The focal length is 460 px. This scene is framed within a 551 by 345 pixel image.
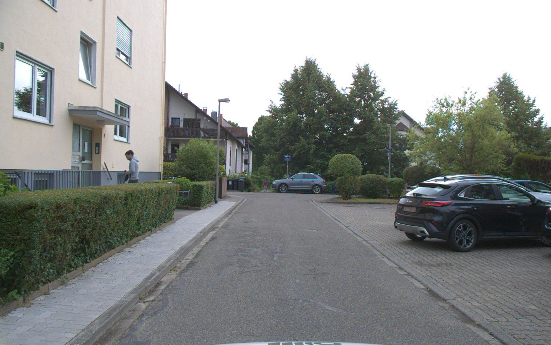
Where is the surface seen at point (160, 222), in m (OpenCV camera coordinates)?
(-2.77, 1.15, 10.74)

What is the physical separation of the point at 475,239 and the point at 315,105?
100 feet

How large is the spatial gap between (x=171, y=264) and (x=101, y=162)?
877 cm

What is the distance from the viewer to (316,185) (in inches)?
1423

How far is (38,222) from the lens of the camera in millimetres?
4816

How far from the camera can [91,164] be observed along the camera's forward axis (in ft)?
48.8

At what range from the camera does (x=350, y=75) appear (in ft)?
139

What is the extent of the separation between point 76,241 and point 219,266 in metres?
2.42

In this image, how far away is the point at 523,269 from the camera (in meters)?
8.08

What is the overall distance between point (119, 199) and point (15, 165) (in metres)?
4.01

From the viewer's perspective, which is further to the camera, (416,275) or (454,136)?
(454,136)

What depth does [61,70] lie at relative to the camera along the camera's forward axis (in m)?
12.1

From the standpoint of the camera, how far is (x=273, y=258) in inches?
323

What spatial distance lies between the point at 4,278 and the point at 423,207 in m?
7.81

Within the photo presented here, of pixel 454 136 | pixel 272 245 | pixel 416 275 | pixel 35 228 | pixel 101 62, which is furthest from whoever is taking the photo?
pixel 454 136

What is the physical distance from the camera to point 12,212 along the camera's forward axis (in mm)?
4819

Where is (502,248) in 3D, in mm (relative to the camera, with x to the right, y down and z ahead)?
(4871, 1645, 10165)

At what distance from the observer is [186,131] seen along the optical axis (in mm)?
52141

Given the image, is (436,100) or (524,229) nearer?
(524,229)

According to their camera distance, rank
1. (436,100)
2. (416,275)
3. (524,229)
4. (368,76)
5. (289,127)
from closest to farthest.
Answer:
(416,275) → (524,229) → (436,100) → (289,127) → (368,76)

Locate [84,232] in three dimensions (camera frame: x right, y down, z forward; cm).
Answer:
(-265, 81, 629)

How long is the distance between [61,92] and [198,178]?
941 centimetres
